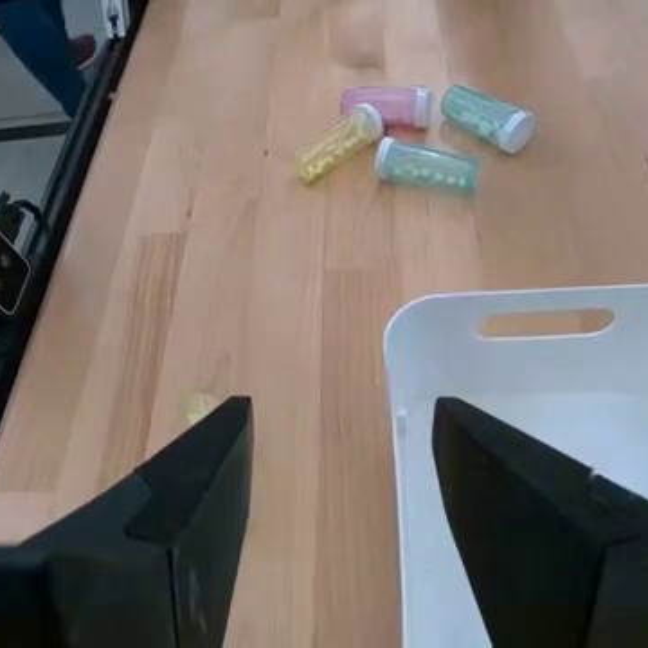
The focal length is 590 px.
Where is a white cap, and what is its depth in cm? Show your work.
Pixel: (517, 132)
Opposite edges: (503, 150), (530, 114)
Span in the image = √((530 - 503)² + (150 - 114)²) = 45 px
True span ≈ 2.7 cm
Distance from the camera = focal length × true span / span in the image = 590 × 2.7 / 45 = 35.4 cm
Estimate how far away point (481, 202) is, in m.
0.377
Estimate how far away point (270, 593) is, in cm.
26.5
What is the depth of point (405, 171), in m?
0.386
